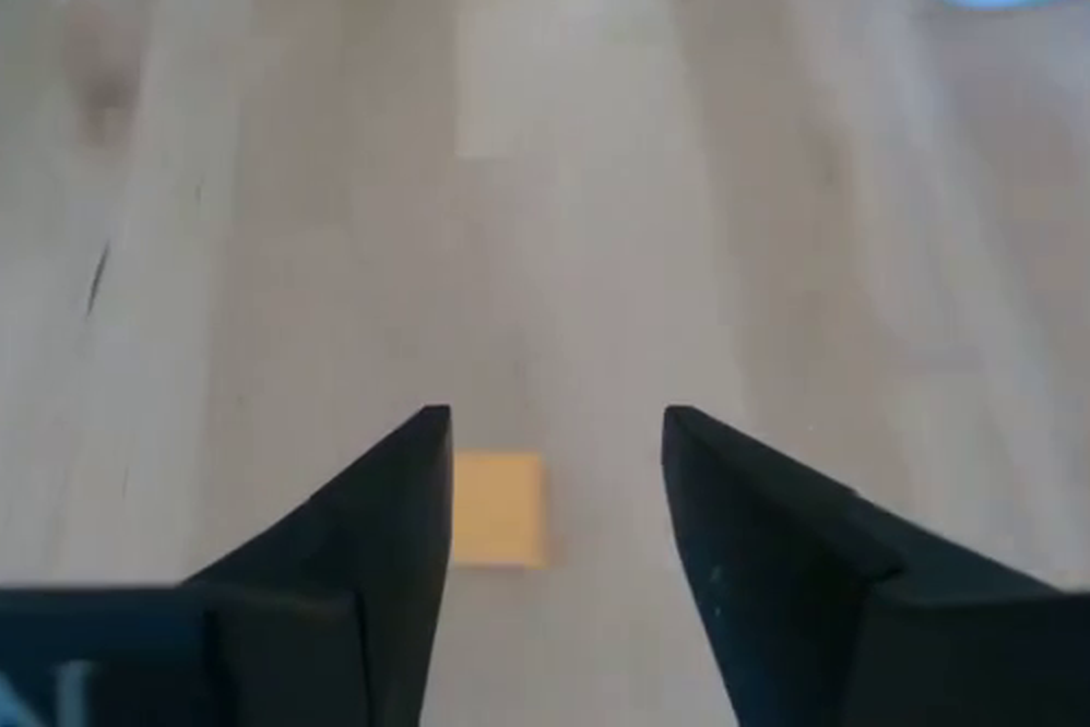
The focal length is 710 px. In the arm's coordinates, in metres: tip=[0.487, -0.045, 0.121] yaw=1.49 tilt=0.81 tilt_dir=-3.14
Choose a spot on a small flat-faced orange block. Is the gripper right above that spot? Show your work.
Small flat-faced orange block: at (501, 507)
Going straight down, the gripper lands at: (554, 561)
Offset right in the image: about -0.016 m
Offset up in the image: about 0.016 m
Image right, in the arm's axes = (cos(yaw), sin(yaw)) = (cos(1.49), sin(1.49)) = (0.081, 0.997)
Image up, in the arm's axes = (-sin(yaw), cos(yaw)) = (-0.997, 0.081)
Move = offset right * image right + offset up * image up = -0.016 * (0.081, 0.997) + 0.016 * (-0.997, 0.081) = (-0.017, -0.015) m
Goal = tip + move = (0.487, -0.045) + (-0.017, -0.015) = (0.470, -0.060) m
Length of the move = sqrt((-0.017)^2 + (-0.015)^2) = 0.023 m
Lined up (within 0.02 m)? 0.023 >= 0.02, so no
